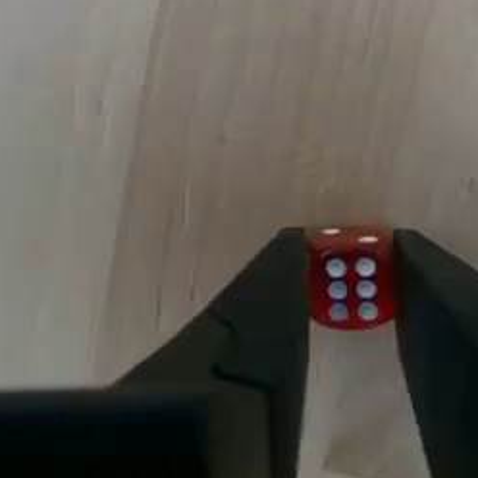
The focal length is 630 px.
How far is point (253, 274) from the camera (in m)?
0.085
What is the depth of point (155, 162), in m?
0.109
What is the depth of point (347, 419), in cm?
11.1
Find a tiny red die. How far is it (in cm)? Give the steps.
Location: (351, 280)
Edges: (352, 228), (352, 328)
Size in pixels = 328 - 228 = 100 px
Physical size ~ 1.6 cm
Depth = focal length * physical size / size in pixels = 630 * 1.6 / 100 = 10.1 cm
